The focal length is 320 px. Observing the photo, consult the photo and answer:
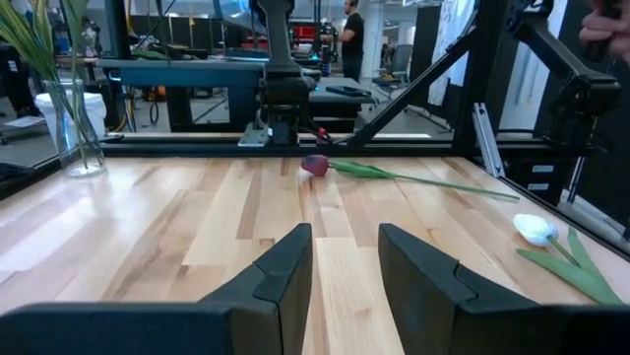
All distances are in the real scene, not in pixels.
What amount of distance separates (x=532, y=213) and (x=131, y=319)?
1.606 ft

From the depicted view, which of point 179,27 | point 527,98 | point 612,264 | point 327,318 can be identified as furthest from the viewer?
point 179,27

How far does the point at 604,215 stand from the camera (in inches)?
81.15

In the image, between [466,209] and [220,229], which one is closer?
[220,229]

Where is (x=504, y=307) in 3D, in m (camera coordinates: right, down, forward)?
(0.033, 0.022, 0.056)

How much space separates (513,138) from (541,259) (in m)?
0.445

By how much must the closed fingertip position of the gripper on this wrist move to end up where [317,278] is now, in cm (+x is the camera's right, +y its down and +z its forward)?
(-1.0, 7.0, 18.2)

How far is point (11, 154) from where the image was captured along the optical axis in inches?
111.81

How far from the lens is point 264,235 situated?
1.169 feet

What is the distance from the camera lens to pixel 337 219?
394 millimetres

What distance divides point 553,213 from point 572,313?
0.476 metres

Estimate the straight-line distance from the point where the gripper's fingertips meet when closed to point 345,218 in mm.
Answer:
288

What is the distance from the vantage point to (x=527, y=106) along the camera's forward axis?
3319 millimetres

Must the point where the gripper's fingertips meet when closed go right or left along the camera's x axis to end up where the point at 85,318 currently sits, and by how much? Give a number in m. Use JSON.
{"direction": "left", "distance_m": 0.036}

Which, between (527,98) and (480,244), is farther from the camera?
(527,98)

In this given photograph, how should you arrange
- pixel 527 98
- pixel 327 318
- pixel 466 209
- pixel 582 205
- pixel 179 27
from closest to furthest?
pixel 327 318 < pixel 466 209 < pixel 582 205 < pixel 527 98 < pixel 179 27

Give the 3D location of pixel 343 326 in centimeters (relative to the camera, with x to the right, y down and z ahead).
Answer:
(1.9, 11.0, 24.0)

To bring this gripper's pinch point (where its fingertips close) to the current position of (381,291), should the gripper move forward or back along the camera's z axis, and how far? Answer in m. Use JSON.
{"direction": "forward", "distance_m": 0.167}

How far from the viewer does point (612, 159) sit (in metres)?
2.058

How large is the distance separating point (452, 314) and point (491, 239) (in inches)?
13.72

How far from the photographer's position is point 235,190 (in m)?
0.459

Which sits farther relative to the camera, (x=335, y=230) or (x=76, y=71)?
(x=76, y=71)

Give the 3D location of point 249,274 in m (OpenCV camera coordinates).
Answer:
(-0.015, 0.020, 0.069)

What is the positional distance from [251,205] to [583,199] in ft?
8.987

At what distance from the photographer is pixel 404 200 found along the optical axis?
0.447m

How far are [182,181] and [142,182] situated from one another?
5.8 cm

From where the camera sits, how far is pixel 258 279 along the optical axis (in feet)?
0.219
